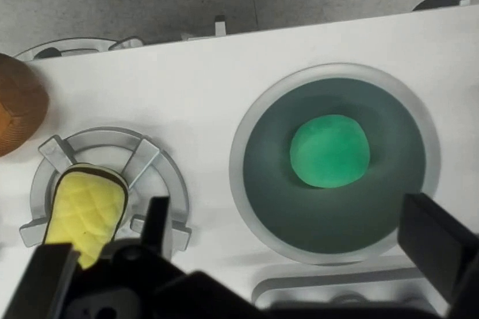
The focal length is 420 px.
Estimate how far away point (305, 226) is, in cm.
36.1
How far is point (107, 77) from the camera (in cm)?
35.0
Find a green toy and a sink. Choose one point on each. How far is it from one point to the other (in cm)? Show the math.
Green toy: at (330, 151), depth: about 34.7 cm
Sink: at (333, 221), depth: about 36.0 cm
Gap across the image: about 5.9 cm
Depth gap = 36.0 - 34.7 = 1.3 cm
Total distance = sqrt(gap across the image^2 + depth gap^2) = sqrt(5.9^2 + 1.3^2) = 6.0 cm
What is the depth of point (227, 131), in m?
0.352
